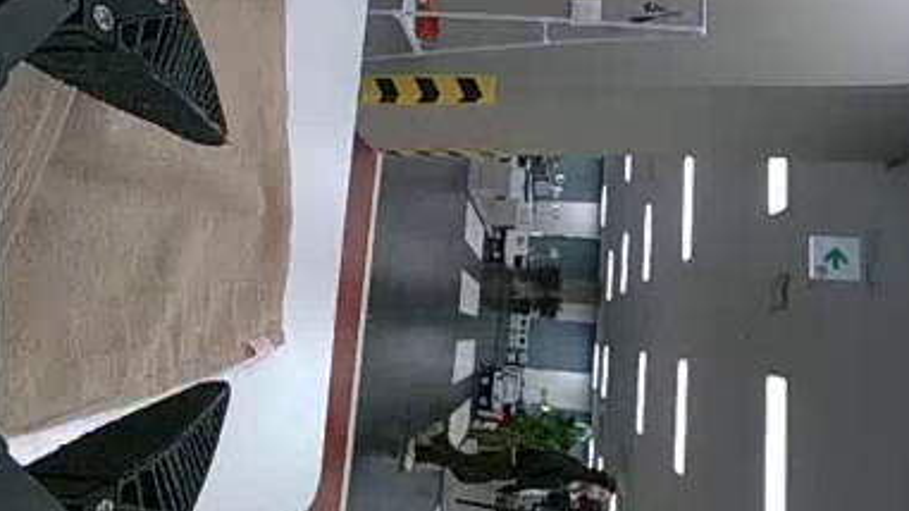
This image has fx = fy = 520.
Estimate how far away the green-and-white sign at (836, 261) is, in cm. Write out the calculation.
True size: about 22.5 cm
Opposite edges: (836, 237), (836, 280)
Size in the image = 280 - 237 = 43 px
Depth = focal length * true size / size in the image = 520 * 22.5 / 43 = 272.1 cm
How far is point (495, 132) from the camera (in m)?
2.65
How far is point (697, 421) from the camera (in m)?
5.32
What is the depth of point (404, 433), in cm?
436.6
